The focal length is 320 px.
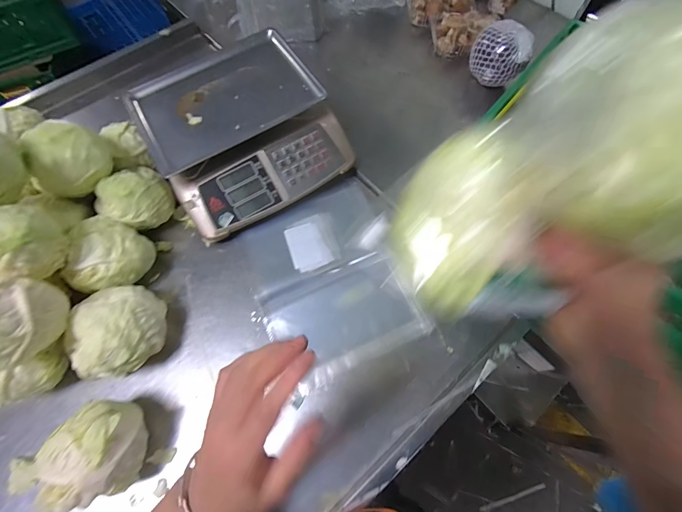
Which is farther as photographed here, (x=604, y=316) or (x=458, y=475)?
(x=458, y=475)

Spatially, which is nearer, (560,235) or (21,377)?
(560,235)

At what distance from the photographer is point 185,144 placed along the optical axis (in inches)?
22.87

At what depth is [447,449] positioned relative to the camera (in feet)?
3.894

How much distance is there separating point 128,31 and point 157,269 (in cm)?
232.6

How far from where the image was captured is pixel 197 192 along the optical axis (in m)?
0.586

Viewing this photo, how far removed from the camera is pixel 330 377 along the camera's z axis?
528 mm

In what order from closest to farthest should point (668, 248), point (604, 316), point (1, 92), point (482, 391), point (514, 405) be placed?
point (668, 248)
point (604, 316)
point (514, 405)
point (482, 391)
point (1, 92)

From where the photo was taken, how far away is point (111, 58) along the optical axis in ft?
2.626

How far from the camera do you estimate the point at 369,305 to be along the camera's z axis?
1.875 feet

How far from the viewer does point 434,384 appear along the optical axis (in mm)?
529

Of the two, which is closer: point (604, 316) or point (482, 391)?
point (604, 316)

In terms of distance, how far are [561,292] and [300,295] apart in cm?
45.1

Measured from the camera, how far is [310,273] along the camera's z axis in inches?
23.35

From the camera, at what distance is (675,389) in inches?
7.72

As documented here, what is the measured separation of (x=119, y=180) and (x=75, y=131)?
89 mm

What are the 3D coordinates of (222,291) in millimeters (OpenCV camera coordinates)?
(-219, 67, 591)

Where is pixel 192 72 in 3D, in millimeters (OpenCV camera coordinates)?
(-304, -376, 653)

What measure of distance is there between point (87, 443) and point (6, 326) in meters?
0.176

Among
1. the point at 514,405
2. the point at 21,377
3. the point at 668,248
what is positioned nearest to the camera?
the point at 668,248

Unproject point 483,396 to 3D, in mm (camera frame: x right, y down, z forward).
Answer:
(529, 524, 1186)

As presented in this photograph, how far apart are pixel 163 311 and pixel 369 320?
349mm

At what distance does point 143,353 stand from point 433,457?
3.666 feet
